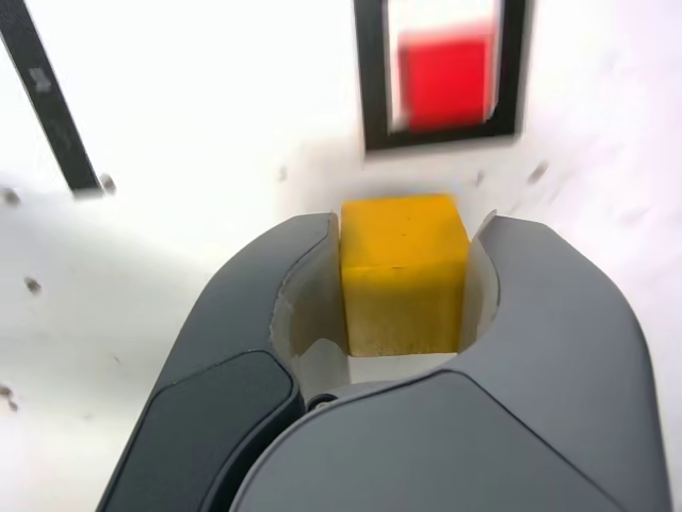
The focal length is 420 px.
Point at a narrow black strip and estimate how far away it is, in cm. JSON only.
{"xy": [22, 43], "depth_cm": 22.4}
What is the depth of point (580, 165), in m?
0.27
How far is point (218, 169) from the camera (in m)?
0.26
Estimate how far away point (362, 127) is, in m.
0.25
